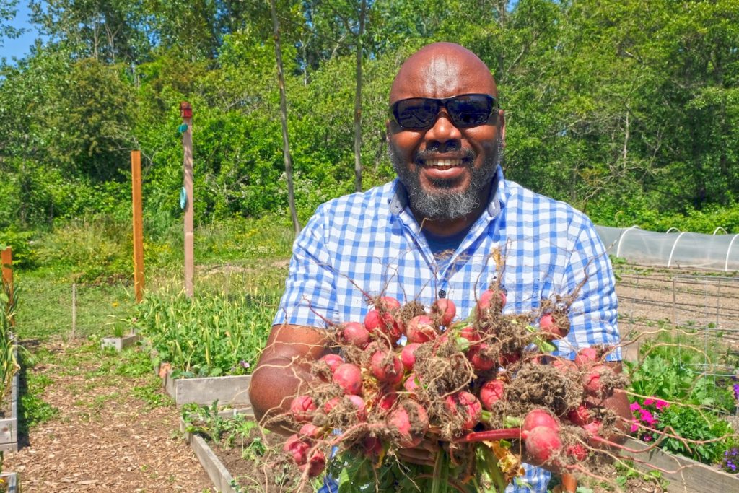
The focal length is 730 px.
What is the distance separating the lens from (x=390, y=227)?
2.14 meters

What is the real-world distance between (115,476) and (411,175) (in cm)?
377

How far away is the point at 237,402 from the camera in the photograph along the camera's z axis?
5898mm

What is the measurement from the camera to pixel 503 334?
4.67ft

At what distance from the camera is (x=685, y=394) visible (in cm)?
507

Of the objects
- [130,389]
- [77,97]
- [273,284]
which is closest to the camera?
[130,389]

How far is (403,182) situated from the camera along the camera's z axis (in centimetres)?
217

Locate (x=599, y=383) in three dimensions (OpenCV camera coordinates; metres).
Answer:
(0.44, 0.26, 1.40)

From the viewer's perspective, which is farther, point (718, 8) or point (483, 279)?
point (718, 8)

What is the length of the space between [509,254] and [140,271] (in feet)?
24.5

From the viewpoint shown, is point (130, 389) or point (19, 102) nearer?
point (130, 389)

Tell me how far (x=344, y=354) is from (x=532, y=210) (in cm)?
80

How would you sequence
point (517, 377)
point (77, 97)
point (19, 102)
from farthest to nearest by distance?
point (77, 97) > point (19, 102) > point (517, 377)

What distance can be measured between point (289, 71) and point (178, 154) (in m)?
8.14

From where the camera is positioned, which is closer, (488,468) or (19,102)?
(488,468)

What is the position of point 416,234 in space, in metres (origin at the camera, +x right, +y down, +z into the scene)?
(0.13, -0.03, 2.10)

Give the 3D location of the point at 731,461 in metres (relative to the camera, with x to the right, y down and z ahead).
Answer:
(2.23, 1.33, 4.50)

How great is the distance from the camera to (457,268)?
1.99m

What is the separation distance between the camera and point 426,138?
209cm

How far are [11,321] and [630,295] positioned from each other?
10132 millimetres

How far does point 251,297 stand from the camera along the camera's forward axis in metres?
7.79

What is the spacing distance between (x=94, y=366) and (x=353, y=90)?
12.6 m

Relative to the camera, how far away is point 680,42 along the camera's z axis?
2364 centimetres
